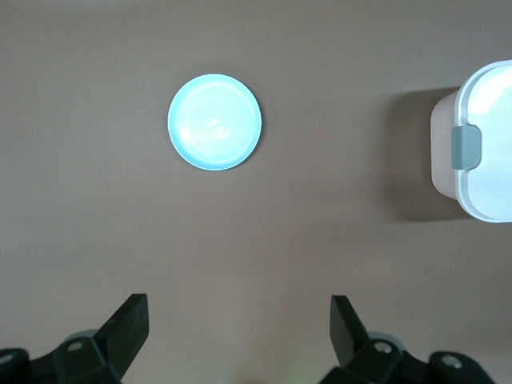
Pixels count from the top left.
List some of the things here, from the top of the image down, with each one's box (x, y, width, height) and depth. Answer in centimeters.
white plastic food container: [431, 60, 81, 162]; 45.0 cm
light blue plate: [168, 74, 94, 96]; 61.6 cm

